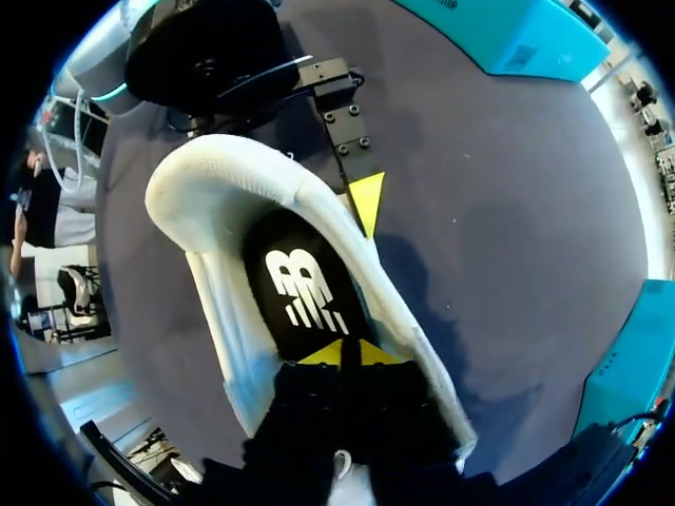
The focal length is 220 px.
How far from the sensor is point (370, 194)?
0.117 m

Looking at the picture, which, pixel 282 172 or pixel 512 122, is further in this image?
pixel 512 122

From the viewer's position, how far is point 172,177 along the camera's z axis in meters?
0.044

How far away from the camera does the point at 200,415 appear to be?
0.557ft

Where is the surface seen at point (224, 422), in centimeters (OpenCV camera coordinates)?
(-14.3, 18.3, 16.7)

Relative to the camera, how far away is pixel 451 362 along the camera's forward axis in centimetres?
15.2

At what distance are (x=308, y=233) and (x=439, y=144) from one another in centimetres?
12.9

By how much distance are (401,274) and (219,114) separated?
158mm

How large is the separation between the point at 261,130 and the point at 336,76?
111mm

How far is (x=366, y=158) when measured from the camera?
0.109 m

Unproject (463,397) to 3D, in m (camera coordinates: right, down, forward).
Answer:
(0.099, 0.123, 0.151)

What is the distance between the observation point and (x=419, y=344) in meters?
0.080

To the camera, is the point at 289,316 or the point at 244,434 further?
the point at 244,434

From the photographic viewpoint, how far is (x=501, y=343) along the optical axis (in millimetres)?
149

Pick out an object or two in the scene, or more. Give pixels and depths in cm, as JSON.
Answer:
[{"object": "black insole", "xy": [301, 289], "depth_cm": 11.3}]

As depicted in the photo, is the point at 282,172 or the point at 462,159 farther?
the point at 462,159

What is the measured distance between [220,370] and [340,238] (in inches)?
7.49

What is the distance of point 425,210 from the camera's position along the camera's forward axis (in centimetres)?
15.4
